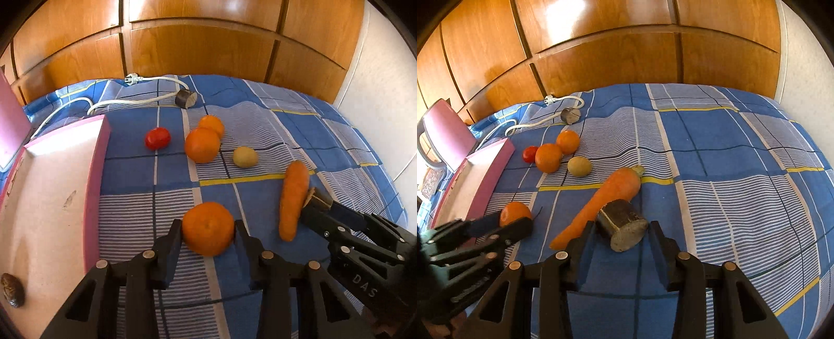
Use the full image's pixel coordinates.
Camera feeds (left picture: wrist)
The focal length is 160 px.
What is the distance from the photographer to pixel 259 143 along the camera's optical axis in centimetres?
20.5

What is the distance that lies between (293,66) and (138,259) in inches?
22.07

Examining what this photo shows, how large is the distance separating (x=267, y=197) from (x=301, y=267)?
94 millimetres

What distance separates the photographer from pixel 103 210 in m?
0.129

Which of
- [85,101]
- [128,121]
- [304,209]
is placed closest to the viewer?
[304,209]

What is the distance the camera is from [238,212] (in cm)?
14.3

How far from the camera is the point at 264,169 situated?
17.8 cm

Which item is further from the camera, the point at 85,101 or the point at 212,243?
the point at 85,101

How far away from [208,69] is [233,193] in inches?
13.75

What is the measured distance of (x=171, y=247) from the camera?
0.084 m

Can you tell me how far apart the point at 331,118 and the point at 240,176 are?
1.251 feet

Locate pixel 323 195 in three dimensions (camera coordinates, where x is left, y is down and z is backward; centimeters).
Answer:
(-11.4, 1.4, -12.7)

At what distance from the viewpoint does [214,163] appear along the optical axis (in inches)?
7.02

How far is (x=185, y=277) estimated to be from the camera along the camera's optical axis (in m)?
0.105

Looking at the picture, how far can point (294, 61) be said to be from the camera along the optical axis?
12.84 inches

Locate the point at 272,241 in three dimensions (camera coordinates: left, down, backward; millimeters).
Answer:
(-58, 54, -127)

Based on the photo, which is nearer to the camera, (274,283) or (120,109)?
(274,283)
